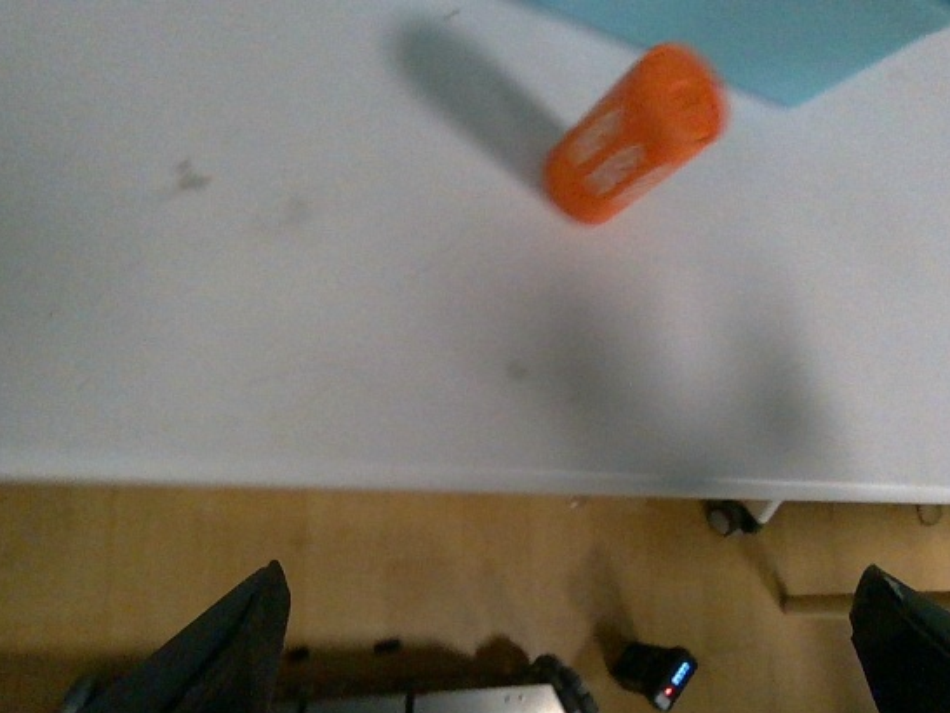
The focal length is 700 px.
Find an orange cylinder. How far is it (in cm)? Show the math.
Location: (634, 131)
Edges: (563, 213), (711, 66)
Apparent size = √((711 - 563)² + (213 - 66)²) = 209 px
Real size ≈ 8.8 cm
Depth = focal length × real size / apparent size = 700 × 8.8 / 209 = 29.5 cm
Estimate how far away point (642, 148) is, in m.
0.280
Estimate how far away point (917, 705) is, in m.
0.086
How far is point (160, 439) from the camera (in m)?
0.247
